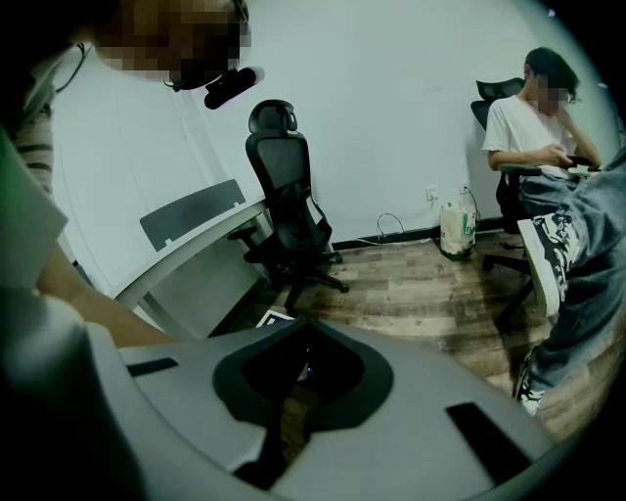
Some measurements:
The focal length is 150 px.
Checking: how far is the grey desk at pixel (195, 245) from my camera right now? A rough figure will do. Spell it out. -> Forty-one centimetres
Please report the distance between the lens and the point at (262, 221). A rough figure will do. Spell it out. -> One hundred thirty-six centimetres
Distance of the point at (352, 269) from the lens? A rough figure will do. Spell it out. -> One hundred eleven centimetres
